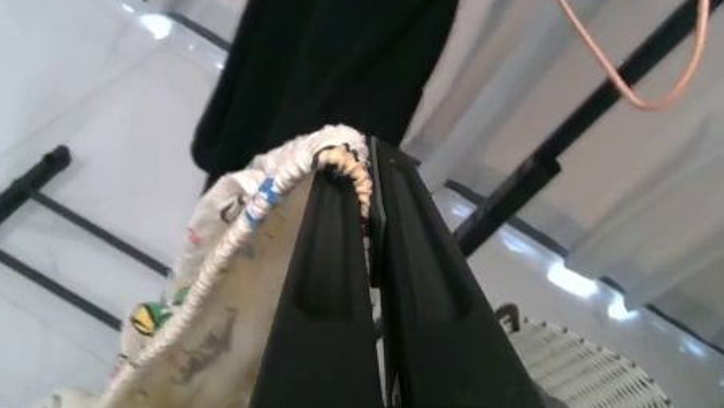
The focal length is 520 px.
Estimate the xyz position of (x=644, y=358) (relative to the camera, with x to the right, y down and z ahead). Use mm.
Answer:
(750, 412, 1495)

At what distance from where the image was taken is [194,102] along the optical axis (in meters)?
1.352

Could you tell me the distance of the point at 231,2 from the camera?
4.705 feet

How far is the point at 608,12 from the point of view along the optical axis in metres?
1.132

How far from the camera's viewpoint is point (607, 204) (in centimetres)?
144.1

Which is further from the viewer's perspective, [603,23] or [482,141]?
[482,141]

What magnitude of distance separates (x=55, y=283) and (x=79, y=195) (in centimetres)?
20.5

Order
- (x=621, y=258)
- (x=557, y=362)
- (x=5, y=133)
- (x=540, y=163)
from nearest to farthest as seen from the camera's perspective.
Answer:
(x=540, y=163) < (x=557, y=362) < (x=5, y=133) < (x=621, y=258)

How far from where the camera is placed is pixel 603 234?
1463 millimetres

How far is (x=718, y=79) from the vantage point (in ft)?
3.851

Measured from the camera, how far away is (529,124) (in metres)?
1.360

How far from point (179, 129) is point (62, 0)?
53.7 centimetres

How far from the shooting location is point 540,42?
117.7cm

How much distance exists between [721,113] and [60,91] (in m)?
1.523

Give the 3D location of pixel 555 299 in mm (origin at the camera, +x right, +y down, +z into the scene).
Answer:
(515, 254, 1479)

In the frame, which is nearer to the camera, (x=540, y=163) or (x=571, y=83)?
(x=540, y=163)

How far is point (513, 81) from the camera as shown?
1240mm

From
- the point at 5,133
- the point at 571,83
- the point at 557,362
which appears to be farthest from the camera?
the point at 571,83

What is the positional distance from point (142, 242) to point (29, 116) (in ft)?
1.346

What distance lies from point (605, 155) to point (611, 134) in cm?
6.2

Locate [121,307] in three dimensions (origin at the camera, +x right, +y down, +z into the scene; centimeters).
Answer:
(-46.3, 19.9, 98.1)

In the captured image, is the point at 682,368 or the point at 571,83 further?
the point at 682,368

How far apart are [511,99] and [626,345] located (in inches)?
29.55
